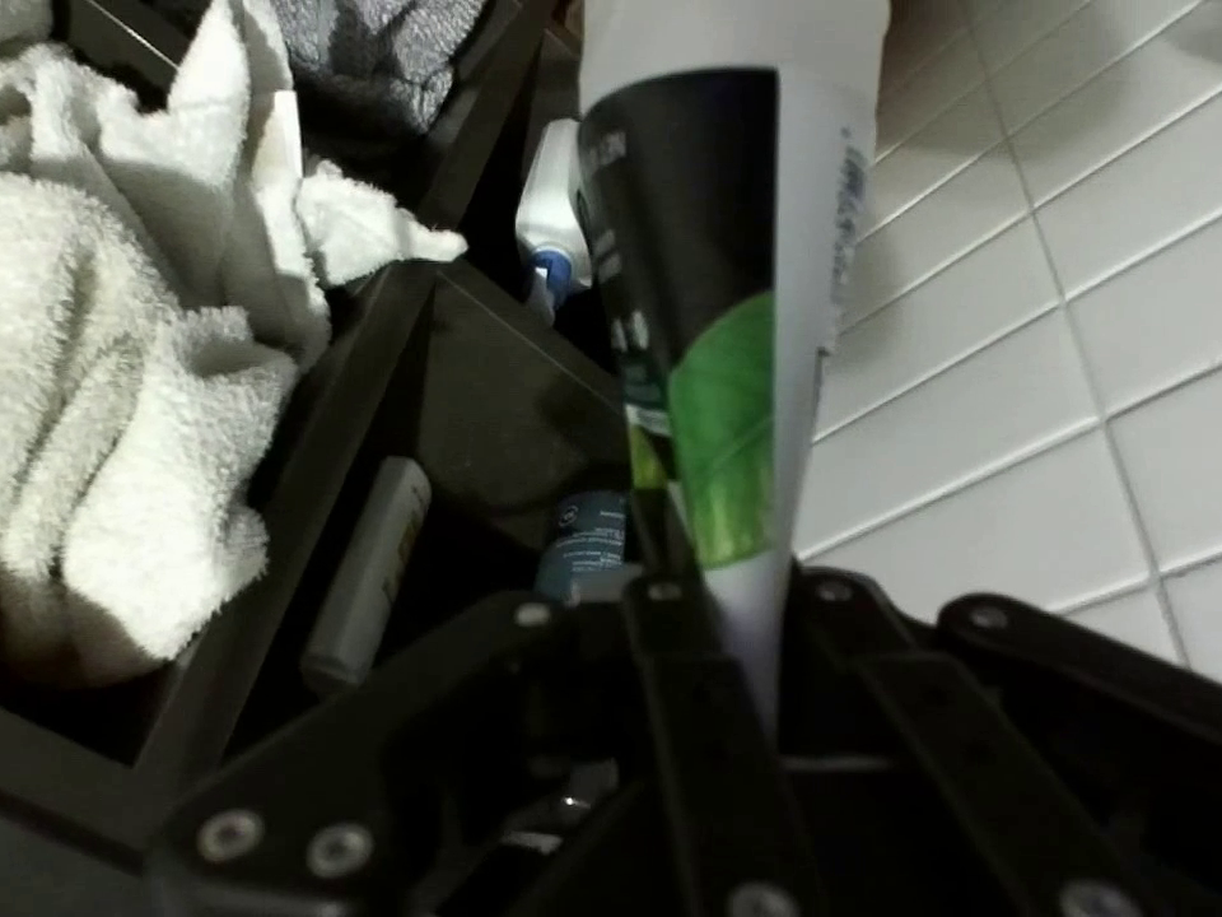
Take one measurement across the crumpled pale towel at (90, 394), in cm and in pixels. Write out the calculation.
Real size ≈ 20.3 cm
Edge pixels: (90, 69), (90, 683)
Size in pixels = 683 − 69 = 614 px
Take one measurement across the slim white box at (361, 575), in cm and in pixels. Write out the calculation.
Real size ≈ 3.0 cm
Edge pixels: (339, 567), (397, 590)
Size in pixels = √((397 − 339)² + (590 − 567)²) = 62 px
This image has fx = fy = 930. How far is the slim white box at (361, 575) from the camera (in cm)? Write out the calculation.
Depth = focal length × real size ÷ size in pixels = 930 × 3.0 ÷ 62 = 45.0 cm
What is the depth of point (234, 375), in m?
0.281
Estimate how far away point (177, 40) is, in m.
0.353
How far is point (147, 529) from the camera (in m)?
0.256
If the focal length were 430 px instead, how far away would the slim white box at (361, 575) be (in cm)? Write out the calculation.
Depth = focal length × real size ÷ size in pixels = 430 × 3.0 ÷ 62 = 20.8 cm
